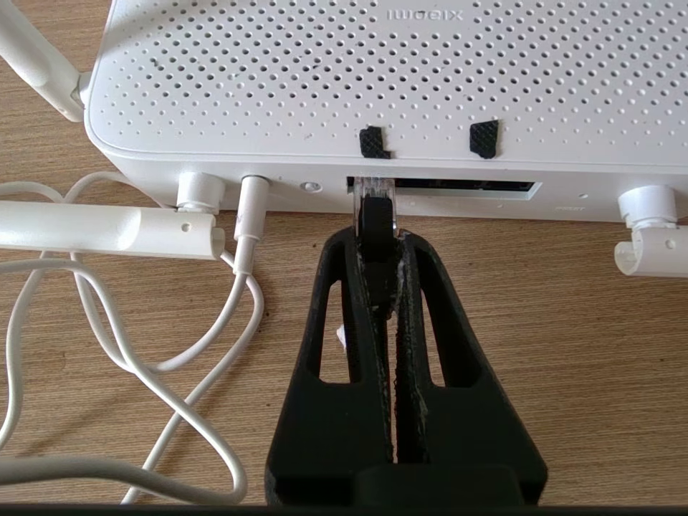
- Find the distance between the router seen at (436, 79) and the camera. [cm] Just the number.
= 13.5
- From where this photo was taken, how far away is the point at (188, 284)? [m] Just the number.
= 0.155
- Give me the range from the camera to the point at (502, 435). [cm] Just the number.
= 7.3
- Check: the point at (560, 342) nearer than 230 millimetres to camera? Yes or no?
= Yes.
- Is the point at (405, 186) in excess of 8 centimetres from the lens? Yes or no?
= Yes.
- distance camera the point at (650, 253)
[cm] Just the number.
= 12.6
